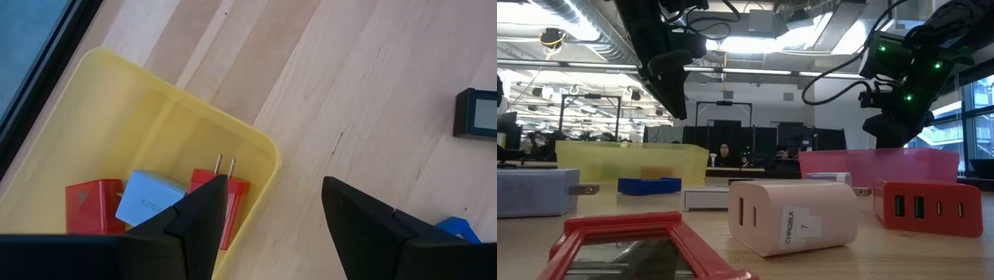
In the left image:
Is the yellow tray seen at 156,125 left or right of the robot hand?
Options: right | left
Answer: left
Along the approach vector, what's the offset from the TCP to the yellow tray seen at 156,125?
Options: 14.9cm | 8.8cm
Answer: 14.9cm
